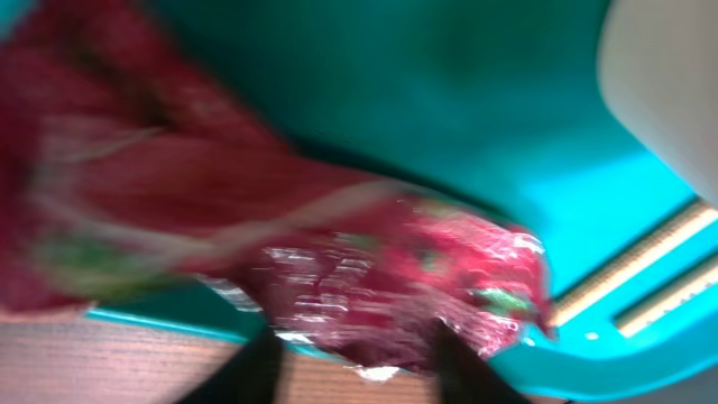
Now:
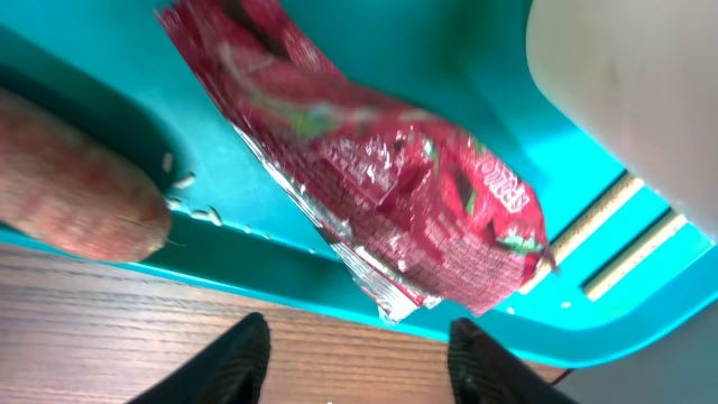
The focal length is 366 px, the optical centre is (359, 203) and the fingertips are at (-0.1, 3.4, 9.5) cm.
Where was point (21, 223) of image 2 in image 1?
out of view
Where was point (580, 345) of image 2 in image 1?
[599, 377]
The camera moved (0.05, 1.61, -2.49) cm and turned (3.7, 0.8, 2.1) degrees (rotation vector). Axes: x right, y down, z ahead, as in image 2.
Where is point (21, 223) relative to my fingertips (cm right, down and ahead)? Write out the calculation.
Same point in image 1: out of view, so can't triangulate
Depth ≈ 8.3 cm
Right of the camera = (x − centre x) × depth / focal length = (21 − 359) × 8.3 / 366 = -7.7 cm
Down from the camera = (y − centre y) × depth / focal length = (223 − 203) × 8.3 / 366 = 0.5 cm
From the fingertips = (right, down, depth) − fingertips = (-7.7, 0.5, 8.3) − (-0.1, 3.4, 9.5) = (-7.6, -2.9, -1.2) cm
Would closing now pinch that exact spot? no
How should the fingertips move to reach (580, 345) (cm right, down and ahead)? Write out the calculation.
Same point in image 1: (599, 377)
Lens distortion: small
With the camera's turn undone = (599, 377) rotated by (-3.7, -0.8, -2.1) degrees = (606, 396)
Disparity in y = 396 − 345 = 51 px
Pixels from centre = 396 − 203 = 193 px
Depth = (focal length × move down − pixels from centre × move ahead) / disparity = (366 × 1.61 − 193 × (-2.49)) / 51 = (589.26 − (-480.57)) / 51 = 1069.83 / 51 = 21.0 cm
Right of the camera = (x − centre x) × depth / focal length = (580 − 359) × 21.0 / 366 = 12.7 cm
Down from the camera = (y − centre y) × depth / focal length = (345 − 203) × 21.0 / 366 = 8.1 cm
From the fingertips = (right, down, depth) − fingertips = (12.7, 8.1, 21.0) − (-0.1, 3.4, 9.5) = (12.8, 4.7, 11.5) cm
Would closing now pinch that exact spot? no
